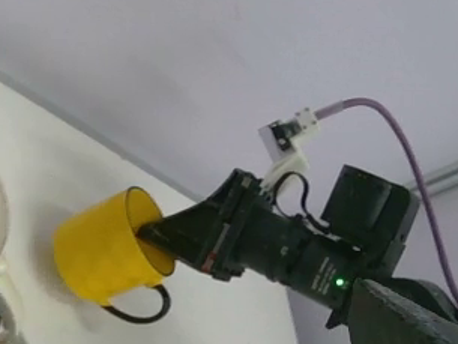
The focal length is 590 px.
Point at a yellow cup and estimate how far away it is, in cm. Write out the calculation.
Position in the image: (96, 254)
Opposite edges: (72, 289), (156, 248)
Span in the image = √((156 − 72)² + (289 − 248)²) = 93 px
Real span ≈ 8.6 cm
Distance from the camera = focal length × real span / span in the image = 590 × 8.6 / 93 = 54.6 cm
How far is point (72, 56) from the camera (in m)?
0.64
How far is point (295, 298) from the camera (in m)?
1.00
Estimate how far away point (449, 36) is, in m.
0.68
